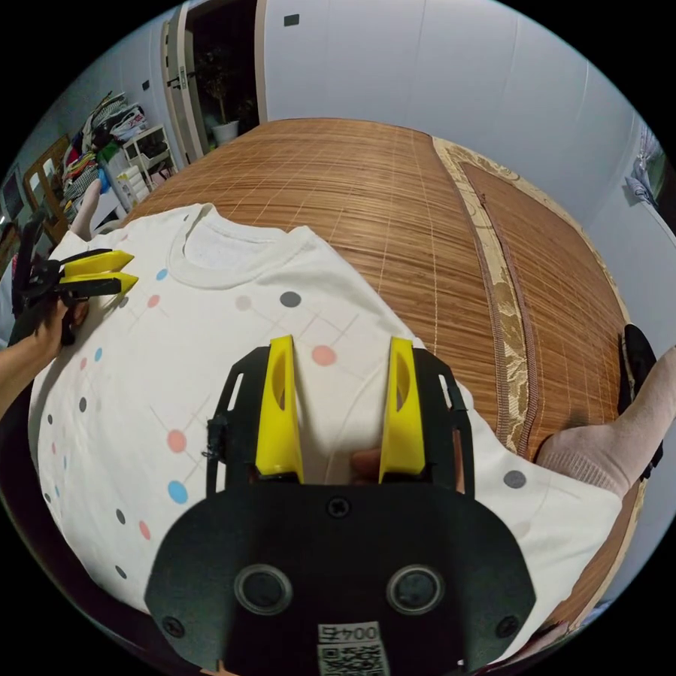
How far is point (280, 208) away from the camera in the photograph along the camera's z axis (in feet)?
1.06

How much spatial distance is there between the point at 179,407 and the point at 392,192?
0.49m

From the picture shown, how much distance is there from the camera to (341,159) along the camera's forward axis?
0.46 m

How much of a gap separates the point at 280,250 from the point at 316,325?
0.398 feet

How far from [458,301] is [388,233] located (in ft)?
0.48

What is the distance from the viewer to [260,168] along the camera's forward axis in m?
0.43

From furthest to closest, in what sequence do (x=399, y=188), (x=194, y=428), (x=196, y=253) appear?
(x=399, y=188) > (x=196, y=253) > (x=194, y=428)

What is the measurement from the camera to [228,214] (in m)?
0.32

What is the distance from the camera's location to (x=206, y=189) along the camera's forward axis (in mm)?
381

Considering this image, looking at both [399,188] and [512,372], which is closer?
[512,372]

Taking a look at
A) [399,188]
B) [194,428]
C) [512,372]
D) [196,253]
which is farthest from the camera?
[399,188]

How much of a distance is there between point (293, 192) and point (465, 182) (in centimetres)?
50.6

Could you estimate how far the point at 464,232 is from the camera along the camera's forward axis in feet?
1.04

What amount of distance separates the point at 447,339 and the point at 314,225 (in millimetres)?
248

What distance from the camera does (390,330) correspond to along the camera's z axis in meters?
0.21

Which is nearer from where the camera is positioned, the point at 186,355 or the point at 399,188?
the point at 186,355

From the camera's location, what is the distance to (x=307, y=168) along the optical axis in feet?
1.36

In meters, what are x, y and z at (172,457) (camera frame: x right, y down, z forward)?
(-0.162, 0.113, 0.147)

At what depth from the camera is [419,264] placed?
26.7cm

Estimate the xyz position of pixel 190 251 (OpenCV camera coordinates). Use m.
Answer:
(-0.233, -0.138, 0.274)

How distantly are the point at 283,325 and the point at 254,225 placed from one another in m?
0.20

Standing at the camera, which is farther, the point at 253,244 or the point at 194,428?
the point at 253,244

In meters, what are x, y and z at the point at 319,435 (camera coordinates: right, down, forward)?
(-0.016, 0.082, 0.166)
